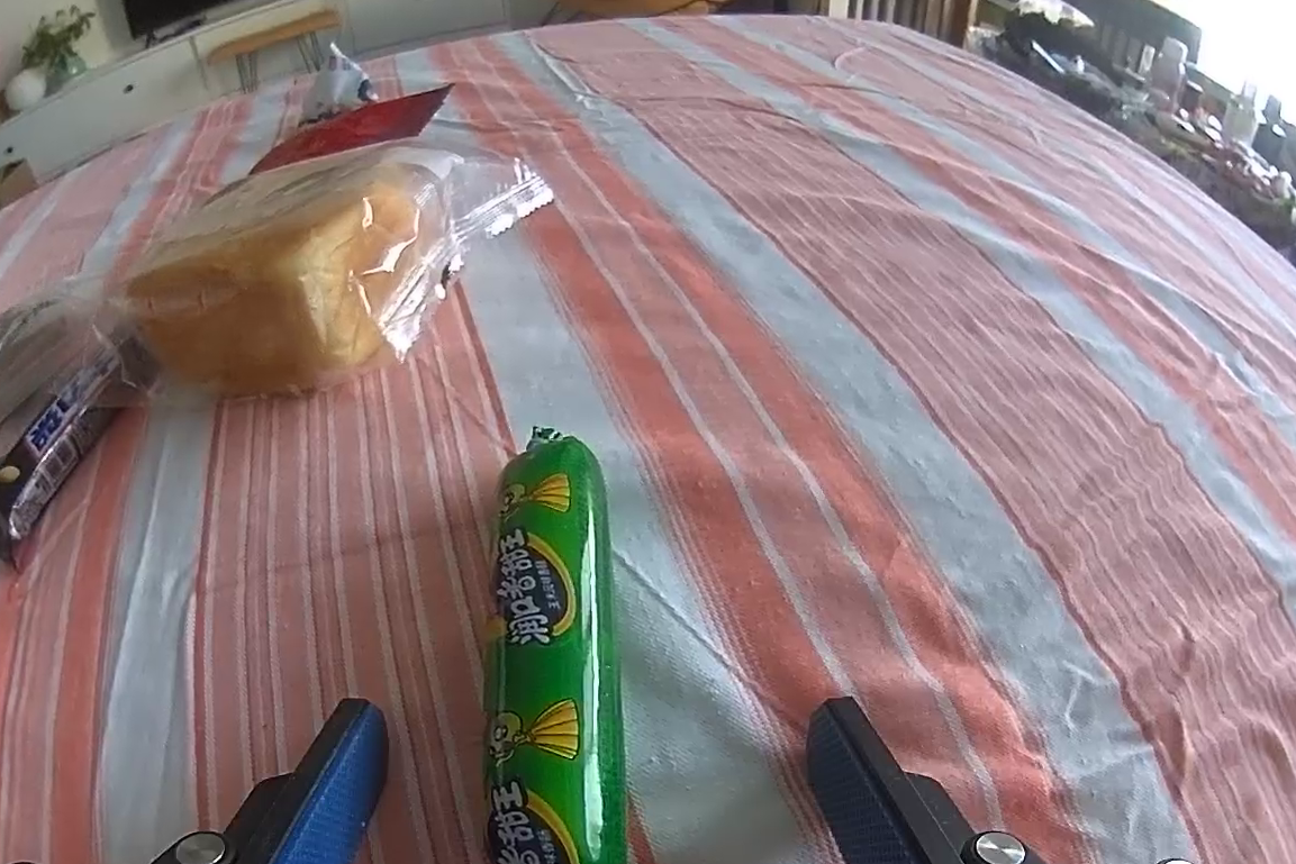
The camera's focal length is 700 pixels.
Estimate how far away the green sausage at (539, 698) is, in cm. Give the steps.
True size ≈ 2.2 cm
Edges: (484, 700), (622, 697)
Size in the image = √((622 − 484)² + (700 − 697)²) = 138 px
Distance from the camera = focal length × true size ÷ size in the image = 700 × 2.2 ÷ 138 = 11.2 cm
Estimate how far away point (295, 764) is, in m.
0.12
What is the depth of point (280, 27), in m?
1.84
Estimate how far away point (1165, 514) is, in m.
0.14
